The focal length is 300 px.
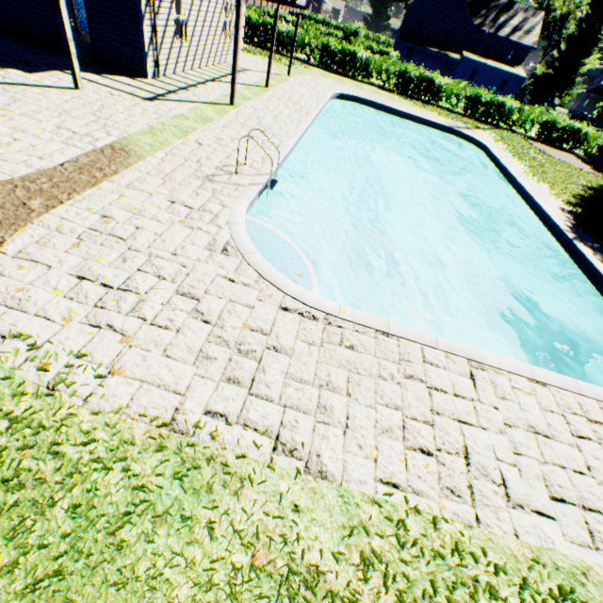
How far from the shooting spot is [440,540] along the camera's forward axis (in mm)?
2990

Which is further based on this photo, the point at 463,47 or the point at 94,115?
the point at 463,47

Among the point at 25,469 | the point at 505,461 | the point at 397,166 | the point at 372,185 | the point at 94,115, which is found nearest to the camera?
the point at 25,469

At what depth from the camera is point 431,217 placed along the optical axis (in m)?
15.2

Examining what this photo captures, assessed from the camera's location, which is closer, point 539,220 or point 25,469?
point 25,469

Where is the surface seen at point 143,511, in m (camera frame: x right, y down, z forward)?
(-1.35, 1.80, 2.58)

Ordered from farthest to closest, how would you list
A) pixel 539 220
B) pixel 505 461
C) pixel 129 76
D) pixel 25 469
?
pixel 539 220, pixel 129 76, pixel 505 461, pixel 25 469

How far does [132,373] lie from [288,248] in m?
3.61

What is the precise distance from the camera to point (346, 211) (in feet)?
42.5

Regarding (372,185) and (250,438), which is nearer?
(250,438)

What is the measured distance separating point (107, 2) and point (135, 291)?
39.4 feet

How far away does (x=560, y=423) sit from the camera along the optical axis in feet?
14.4

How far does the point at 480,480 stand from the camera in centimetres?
351

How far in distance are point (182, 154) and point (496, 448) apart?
862 centimetres

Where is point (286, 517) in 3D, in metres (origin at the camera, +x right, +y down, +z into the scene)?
(-0.14, 2.02, 2.82)

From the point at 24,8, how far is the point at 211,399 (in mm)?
15891

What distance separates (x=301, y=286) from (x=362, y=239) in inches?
276

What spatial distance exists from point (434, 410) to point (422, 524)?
1387mm

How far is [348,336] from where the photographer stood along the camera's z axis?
4594 millimetres

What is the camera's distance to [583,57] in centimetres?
3947

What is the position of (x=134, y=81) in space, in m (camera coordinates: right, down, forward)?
(-5.94, -7.81, 10.70)

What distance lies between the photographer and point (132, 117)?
8.45 metres

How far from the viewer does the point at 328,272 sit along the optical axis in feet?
20.9
